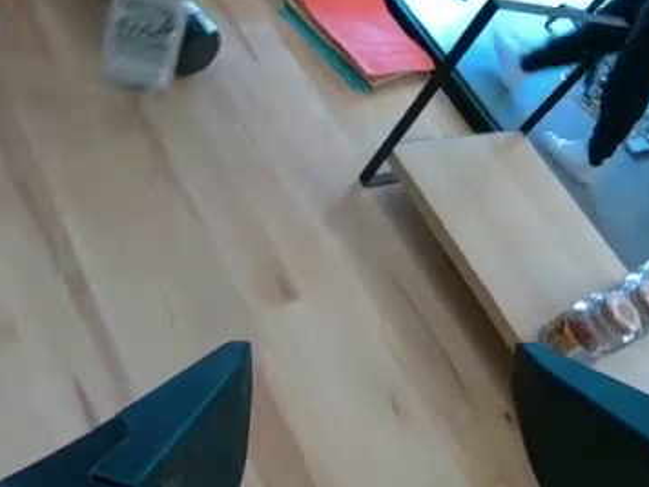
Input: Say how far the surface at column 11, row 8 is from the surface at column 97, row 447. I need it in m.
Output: 0.464
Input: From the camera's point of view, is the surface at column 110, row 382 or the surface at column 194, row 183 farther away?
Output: surface at column 194, row 183
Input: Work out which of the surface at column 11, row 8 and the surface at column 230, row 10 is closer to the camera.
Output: surface at column 11, row 8
